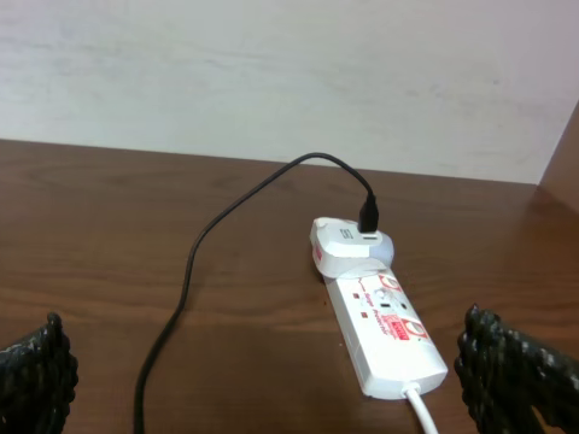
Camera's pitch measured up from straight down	60°
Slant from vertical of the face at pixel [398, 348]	81°
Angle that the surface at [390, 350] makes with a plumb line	81°
